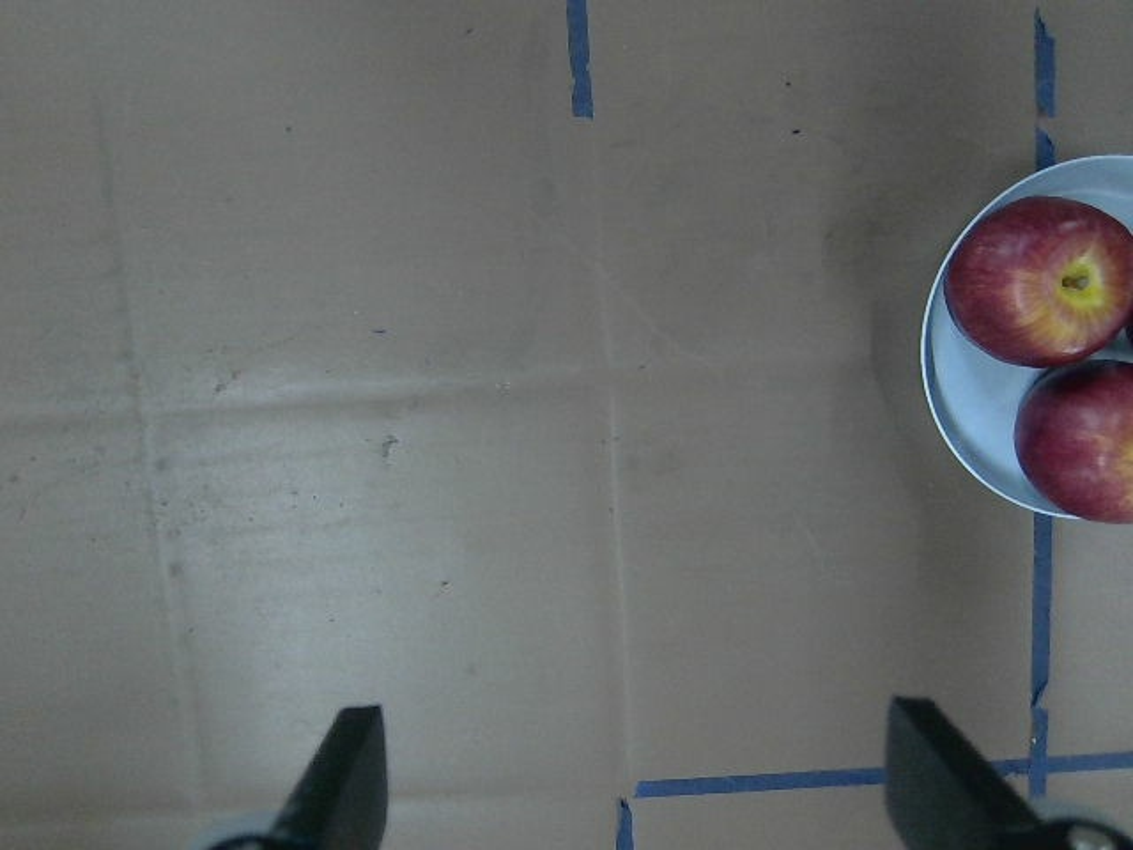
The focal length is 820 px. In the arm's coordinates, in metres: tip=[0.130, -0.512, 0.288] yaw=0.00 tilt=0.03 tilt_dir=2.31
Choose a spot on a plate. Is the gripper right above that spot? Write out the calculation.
Plate: pixel (974, 390)
Spot straight below the gripper: (605, 495)
Offset right in the picture ≈ 0.195 m
Offset up in the picture ≈ 0.054 m
Picture right, in the arm's axes = (cos(yaw), sin(yaw)) = (cos(0.00), sin(0.00)) = (1.000, 0.000)
Picture up, in the arm's axes = (-sin(yaw), cos(yaw)) = (0.000, 1.000)
Move = offset right * picture right + offset up * picture up = 0.195 * (1.000, 0.000) + 0.054 * (0.000, 1.000) = (0.195, 0.054) m
New position = tip + move = (0.130, -0.512) + (0.195, 0.054) = (0.325, -0.458) m
Length of the move = sqrt(0.195^2 + 0.054^2) = 0.202 m
Lined up (within 0.02 m)? 0.202 >= 0.02, so no
